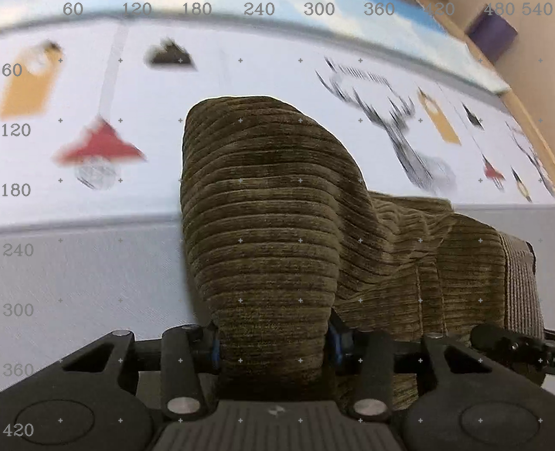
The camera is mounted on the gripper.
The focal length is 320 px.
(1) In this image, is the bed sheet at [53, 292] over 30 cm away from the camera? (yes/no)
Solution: No.
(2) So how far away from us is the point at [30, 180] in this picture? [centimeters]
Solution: 20.3 cm.
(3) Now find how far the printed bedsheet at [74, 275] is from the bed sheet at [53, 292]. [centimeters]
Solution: 2.1 cm.
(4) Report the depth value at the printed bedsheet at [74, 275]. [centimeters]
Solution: 19.0 cm.
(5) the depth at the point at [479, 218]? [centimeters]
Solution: 39.9 cm.
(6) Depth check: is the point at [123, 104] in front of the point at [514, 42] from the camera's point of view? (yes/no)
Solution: Yes.
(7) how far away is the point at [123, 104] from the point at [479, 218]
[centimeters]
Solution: 47.9 cm.
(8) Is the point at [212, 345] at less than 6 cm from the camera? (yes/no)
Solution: No.
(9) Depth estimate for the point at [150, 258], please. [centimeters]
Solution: 21.8 cm.
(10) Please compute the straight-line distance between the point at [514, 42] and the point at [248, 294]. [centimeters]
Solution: 162.7 cm.
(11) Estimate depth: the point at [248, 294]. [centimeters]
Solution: 12.3 cm.
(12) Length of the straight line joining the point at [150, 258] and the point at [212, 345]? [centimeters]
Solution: 14.1 cm.
